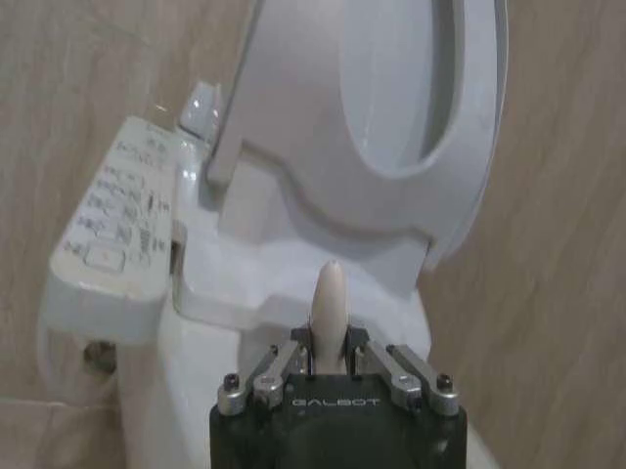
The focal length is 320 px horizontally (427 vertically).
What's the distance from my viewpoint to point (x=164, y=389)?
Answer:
9.9 inches
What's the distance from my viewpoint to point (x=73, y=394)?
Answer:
25.8 inches
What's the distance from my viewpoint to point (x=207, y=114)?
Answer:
18.9 inches
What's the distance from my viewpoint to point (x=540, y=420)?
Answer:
24.0 inches
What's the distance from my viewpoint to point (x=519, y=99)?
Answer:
30.7 inches
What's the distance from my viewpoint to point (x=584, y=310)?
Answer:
23.1 inches
